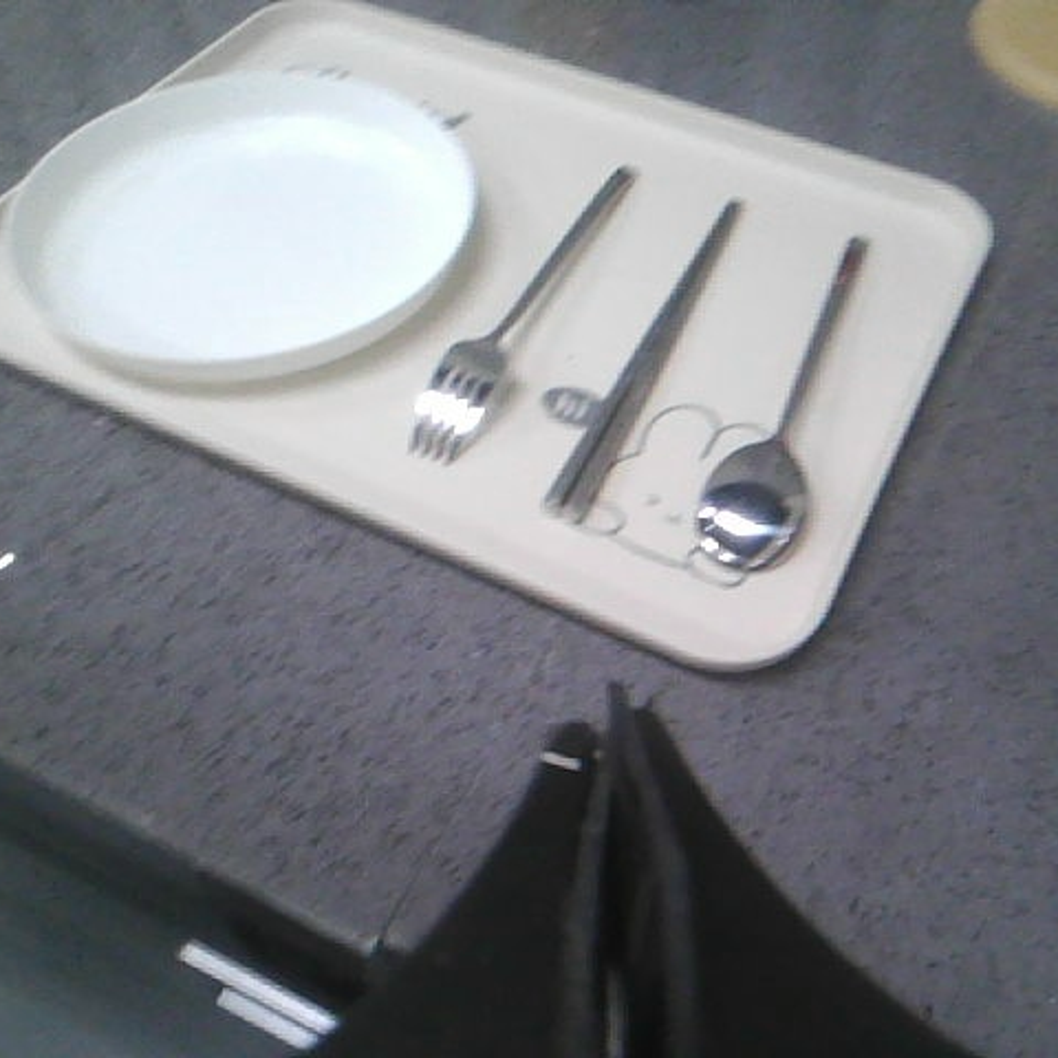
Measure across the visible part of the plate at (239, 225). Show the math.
Actual span ≈ 18.4 cm
Opposite edges: (7, 227), (470, 227)
Span in the image = 470 - 7 = 463 px
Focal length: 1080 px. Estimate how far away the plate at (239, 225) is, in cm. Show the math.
Distance from the camera = focal length · actual span / span in the image = 1080 · 18.4 / 463 = 42.9 cm
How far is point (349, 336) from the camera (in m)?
0.400
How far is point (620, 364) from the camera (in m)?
0.423
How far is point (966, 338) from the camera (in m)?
0.440
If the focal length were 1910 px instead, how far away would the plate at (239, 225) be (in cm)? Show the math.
Distance from the camera = focal length · actual span / span in the image = 1910 · 18.4 / 463 = 75.9 cm
